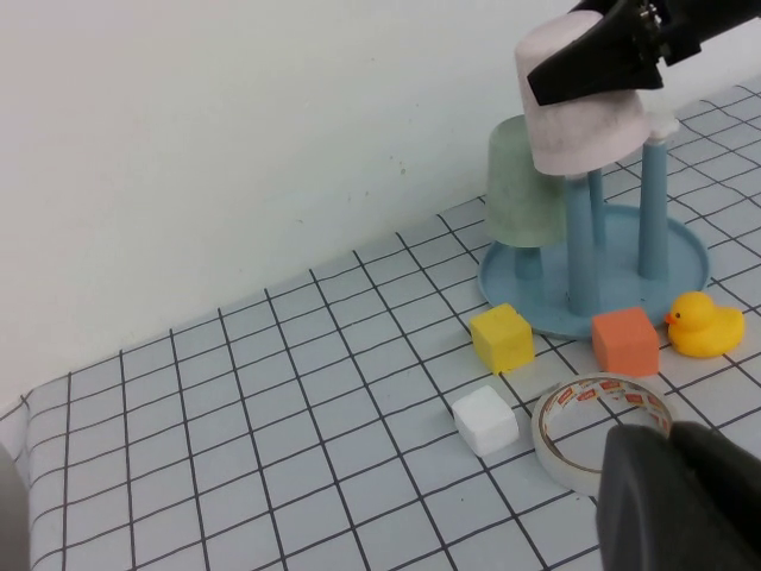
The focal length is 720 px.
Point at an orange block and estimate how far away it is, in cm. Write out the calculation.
Pixel: (624, 338)
Endpoints: (618, 310), (633, 374)
Apparent size = √((633 - 618)² + (374 - 310)²) = 66 px
True size ≈ 4.6 cm
Distance from the camera = focal length · true size / apparent size = 720 · 4.6 / 66 = 50.2 cm
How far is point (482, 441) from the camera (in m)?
0.476
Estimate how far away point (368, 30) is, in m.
0.614
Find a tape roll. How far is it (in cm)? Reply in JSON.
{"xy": [587, 387], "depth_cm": 50.1}
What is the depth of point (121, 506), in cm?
51.1
